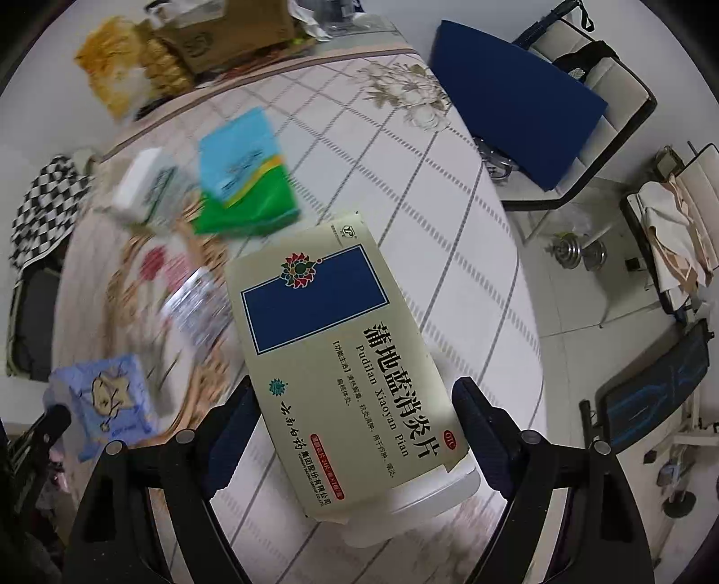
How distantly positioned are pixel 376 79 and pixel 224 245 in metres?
0.312

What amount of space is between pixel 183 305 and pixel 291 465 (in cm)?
22.3

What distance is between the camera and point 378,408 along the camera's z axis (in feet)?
0.316

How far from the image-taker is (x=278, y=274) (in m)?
0.118

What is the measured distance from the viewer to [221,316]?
23.3 cm

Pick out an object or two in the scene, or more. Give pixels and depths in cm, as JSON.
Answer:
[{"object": "cream medicine box", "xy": [332, 359], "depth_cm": 10.4}, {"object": "blue cushion", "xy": [512, 107], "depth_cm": 46.8}]

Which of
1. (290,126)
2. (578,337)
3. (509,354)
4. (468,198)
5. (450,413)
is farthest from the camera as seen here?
(578,337)

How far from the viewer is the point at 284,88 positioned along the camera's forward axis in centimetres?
31.7

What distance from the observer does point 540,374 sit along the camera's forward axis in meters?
0.191

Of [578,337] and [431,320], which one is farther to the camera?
[578,337]

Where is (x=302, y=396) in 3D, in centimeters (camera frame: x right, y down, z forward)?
(-2.1, 3.5, 9.9)

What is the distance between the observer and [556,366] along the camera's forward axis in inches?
34.65

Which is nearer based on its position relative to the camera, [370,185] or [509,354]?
[509,354]

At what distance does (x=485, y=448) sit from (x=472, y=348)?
0.137 meters

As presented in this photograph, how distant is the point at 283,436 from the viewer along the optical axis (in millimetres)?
93

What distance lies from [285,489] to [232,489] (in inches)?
2.12

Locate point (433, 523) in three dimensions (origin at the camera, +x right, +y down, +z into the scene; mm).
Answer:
(61, 177, 166)

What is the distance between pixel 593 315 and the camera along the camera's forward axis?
0.905 m
